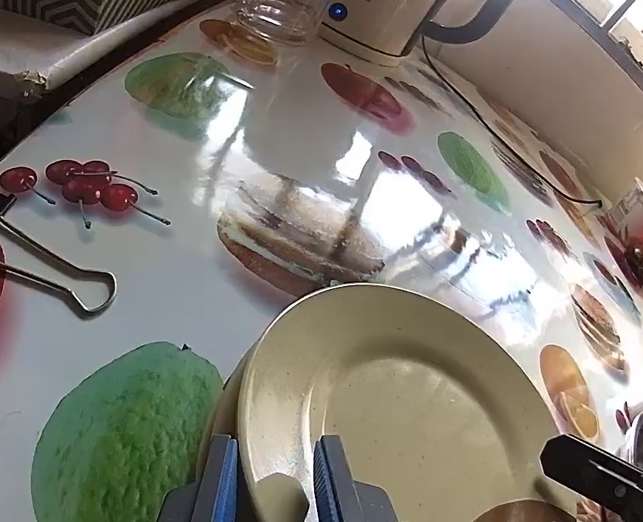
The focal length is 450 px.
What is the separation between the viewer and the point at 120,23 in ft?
1.020

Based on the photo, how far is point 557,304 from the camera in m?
0.346

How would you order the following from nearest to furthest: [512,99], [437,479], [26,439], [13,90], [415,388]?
[26,439] < [437,479] < [415,388] < [13,90] < [512,99]

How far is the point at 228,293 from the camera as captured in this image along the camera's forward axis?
7.68 inches

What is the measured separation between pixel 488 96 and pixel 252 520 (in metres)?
0.707

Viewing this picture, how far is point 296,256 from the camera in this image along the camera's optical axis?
22.9cm

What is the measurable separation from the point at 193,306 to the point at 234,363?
3.0 centimetres

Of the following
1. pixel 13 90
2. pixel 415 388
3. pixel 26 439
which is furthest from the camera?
pixel 13 90

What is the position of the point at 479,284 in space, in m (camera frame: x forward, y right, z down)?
(0.297, 0.108, 0.014)

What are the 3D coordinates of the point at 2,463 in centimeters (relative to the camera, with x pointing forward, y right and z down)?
(10.9, -10.3, 6.2)

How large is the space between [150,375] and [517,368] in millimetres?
161

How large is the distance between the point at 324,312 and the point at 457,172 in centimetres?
27.5

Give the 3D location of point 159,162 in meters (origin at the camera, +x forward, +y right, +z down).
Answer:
(0.225, -0.083, -0.054)

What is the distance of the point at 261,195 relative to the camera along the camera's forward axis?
0.245 m

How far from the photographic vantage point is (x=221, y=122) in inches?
10.66

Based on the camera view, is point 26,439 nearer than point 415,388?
Yes

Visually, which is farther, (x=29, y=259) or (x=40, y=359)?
(x=29, y=259)

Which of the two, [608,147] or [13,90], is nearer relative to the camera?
[13,90]

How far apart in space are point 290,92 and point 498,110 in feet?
1.393

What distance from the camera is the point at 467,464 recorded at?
0.158 meters

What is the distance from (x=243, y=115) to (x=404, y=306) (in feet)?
0.568

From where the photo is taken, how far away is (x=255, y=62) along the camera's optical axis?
342mm

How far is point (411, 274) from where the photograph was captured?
264mm
